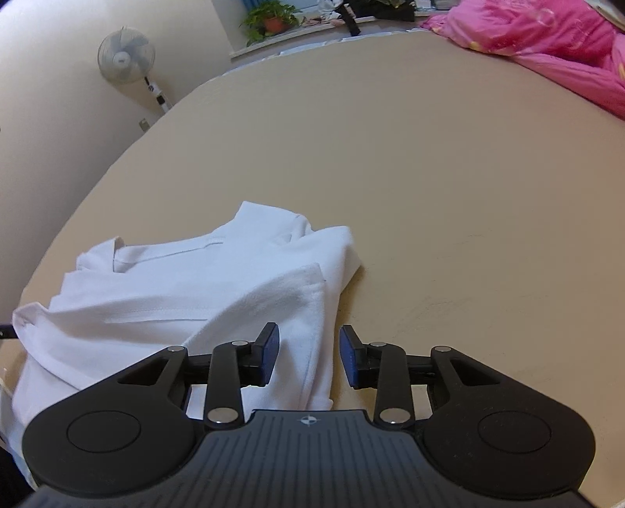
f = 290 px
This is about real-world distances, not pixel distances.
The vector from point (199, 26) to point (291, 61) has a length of 45 inches.
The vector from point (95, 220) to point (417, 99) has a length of 28 inches.
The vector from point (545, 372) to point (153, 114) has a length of 94 inches.
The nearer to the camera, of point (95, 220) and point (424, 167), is point (424, 167).
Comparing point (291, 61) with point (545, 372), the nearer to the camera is point (545, 372).
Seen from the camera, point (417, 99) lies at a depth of 17 inches.
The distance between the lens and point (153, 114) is 69 inches.
